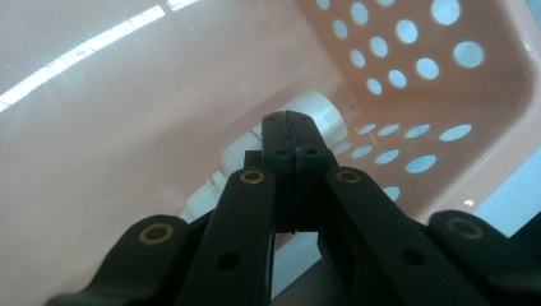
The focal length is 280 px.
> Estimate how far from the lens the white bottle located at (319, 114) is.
11.5 cm
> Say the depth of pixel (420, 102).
10.8 cm
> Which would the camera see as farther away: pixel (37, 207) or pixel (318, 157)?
Pixel (37, 207)
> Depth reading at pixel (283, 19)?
13.7 cm
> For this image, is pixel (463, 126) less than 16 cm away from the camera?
Yes
